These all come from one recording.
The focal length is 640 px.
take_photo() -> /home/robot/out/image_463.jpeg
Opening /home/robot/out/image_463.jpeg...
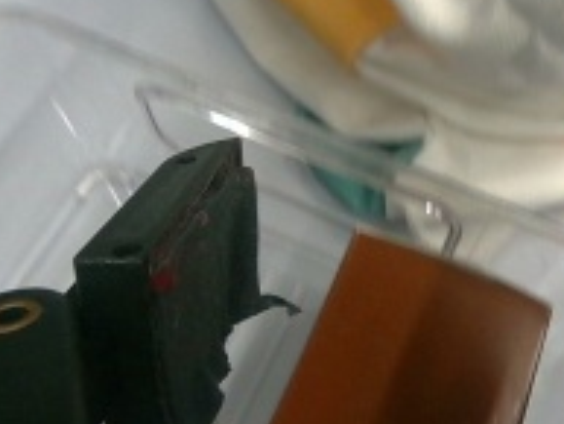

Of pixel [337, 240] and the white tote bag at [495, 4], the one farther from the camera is pixel [337, 240].
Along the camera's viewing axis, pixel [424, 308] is 13.7 centimeters out.
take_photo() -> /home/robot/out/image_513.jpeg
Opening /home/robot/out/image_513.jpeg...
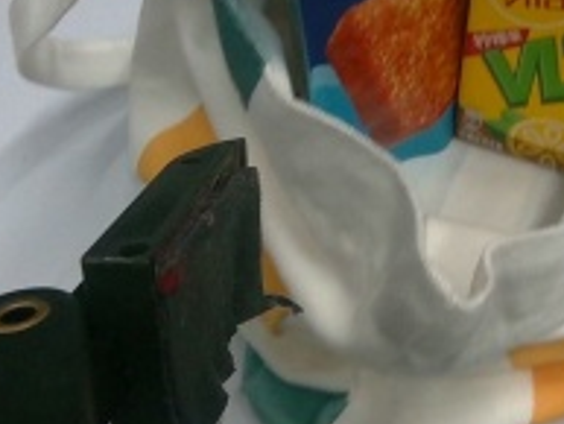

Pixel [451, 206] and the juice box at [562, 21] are 9.2 centimeters apart.
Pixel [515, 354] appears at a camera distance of 19.7 centimeters.
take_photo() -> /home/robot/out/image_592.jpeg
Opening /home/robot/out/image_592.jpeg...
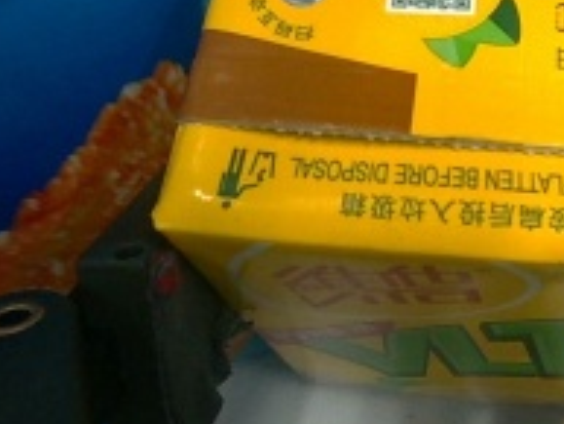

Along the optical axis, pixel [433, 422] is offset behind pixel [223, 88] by 9.8 centimeters.
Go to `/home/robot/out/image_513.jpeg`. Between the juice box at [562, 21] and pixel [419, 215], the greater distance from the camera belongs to the juice box at [562, 21].
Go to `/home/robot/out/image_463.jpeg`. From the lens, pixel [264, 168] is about 22.3 centimeters away.
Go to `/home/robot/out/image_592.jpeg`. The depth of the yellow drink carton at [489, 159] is 5.4 centimeters.
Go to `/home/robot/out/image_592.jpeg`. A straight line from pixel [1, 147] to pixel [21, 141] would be 0.2 centimeters long.
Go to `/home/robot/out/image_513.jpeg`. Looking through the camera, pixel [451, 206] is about 26.5 centimeters away.
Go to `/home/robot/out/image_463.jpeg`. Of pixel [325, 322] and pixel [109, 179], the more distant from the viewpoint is pixel [109, 179].
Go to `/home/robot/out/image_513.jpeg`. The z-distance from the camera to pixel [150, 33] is 25.1 centimeters.
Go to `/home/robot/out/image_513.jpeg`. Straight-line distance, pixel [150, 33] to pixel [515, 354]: 17.8 centimeters.
